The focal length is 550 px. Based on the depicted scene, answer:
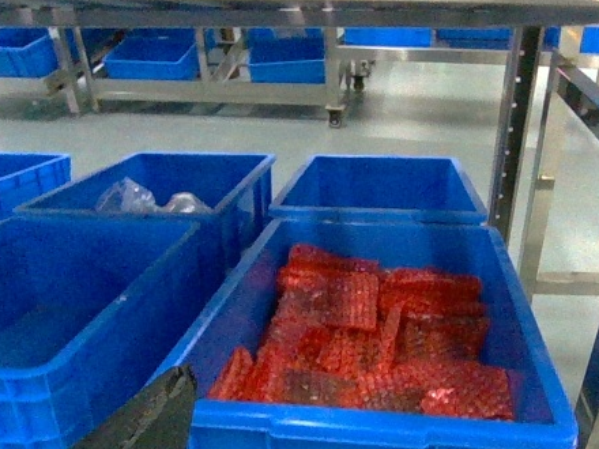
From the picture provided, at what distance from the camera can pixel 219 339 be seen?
59.3cm

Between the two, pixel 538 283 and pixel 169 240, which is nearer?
pixel 169 240

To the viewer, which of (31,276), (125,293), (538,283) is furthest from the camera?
(538,283)

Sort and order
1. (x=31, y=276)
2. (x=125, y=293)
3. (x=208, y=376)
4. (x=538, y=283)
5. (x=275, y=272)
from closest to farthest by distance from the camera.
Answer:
(x=208, y=376), (x=125, y=293), (x=275, y=272), (x=31, y=276), (x=538, y=283)

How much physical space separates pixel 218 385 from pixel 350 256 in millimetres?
365

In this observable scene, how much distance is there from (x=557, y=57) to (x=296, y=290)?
60.4cm

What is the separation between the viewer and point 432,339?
2.312 feet

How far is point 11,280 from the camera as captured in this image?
914 millimetres

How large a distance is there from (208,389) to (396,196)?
2.706 feet

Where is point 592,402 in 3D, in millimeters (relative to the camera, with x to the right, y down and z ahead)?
(291, 177, 505)

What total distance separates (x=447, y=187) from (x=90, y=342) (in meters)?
0.893

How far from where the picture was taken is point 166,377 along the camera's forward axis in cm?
9.5

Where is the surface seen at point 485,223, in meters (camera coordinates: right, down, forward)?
(0.293, -0.001, 0.840)

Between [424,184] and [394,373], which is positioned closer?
[394,373]

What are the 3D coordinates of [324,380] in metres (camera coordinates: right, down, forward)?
(0.027, 0.169, 0.582)

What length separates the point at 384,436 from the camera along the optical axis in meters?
0.399

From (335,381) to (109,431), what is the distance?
0.527 m

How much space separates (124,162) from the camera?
1296mm

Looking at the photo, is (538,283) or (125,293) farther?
(538,283)

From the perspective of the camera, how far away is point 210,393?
549 mm

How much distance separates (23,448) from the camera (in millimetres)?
542

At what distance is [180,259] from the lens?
0.794 metres

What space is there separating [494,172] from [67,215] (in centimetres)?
78.6
